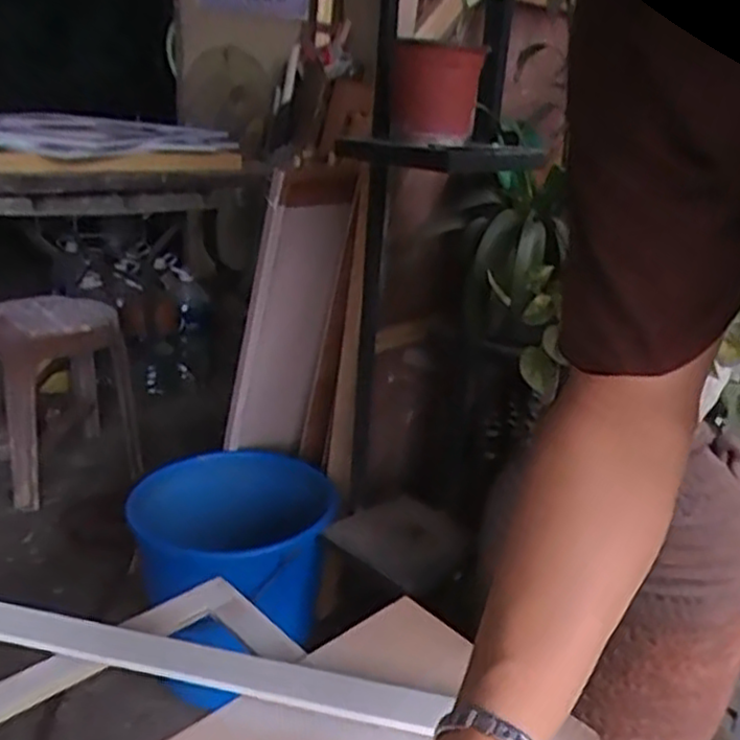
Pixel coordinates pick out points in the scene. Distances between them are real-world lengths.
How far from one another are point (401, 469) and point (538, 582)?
1119mm

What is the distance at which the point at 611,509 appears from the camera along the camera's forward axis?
395mm

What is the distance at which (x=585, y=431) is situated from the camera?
41.1 cm

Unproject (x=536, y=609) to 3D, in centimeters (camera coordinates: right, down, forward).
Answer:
(8.1, 11.7, 36.7)

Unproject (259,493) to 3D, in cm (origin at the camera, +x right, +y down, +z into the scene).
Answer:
(-20.1, 22.6, 137.2)

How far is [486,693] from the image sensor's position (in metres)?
0.342

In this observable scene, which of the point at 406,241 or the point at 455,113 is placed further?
the point at 406,241

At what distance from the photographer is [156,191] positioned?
2.141m

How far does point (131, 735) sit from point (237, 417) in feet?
1.848

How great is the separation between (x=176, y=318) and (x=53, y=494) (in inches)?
34.06

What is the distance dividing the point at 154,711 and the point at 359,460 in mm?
558

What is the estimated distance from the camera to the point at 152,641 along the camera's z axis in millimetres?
746

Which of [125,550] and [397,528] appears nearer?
[397,528]

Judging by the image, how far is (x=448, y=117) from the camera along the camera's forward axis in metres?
0.955

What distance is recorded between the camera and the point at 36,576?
1634 mm

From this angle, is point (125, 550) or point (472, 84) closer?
point (472, 84)

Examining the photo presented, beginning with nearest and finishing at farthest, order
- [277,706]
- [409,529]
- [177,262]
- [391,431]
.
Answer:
[277,706] < [409,529] < [391,431] < [177,262]

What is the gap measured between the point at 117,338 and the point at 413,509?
113.6 cm

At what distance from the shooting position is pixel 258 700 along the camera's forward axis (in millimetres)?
685

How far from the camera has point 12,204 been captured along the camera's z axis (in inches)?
78.01

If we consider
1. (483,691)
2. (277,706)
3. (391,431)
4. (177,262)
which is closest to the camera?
(483,691)

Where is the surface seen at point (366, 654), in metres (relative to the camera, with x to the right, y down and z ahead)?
(-0.004, 0.280, 0.741)

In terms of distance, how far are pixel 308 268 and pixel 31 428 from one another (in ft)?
2.971
